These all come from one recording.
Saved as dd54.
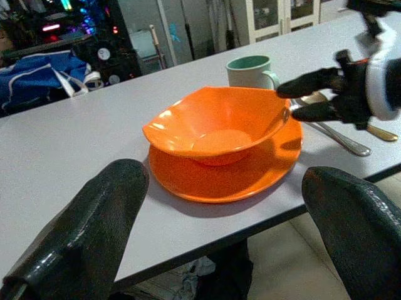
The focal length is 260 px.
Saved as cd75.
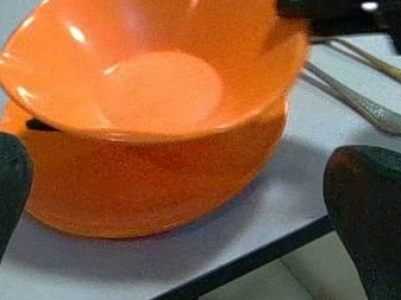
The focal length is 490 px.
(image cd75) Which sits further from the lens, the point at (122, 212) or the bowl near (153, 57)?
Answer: The bowl near (153, 57).
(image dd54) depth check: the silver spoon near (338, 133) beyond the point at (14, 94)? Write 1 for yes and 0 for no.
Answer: 0
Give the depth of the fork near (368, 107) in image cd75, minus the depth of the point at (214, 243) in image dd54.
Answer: 9.9 cm.
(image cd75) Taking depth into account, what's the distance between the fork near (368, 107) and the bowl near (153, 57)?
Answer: 15.2 cm.
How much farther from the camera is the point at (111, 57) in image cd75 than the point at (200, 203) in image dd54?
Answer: 6.0 cm.
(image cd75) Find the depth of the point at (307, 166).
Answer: 31.2 cm.
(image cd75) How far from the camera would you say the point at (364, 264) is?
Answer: 9.6 cm.
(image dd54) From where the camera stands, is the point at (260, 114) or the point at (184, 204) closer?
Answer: The point at (184, 204).
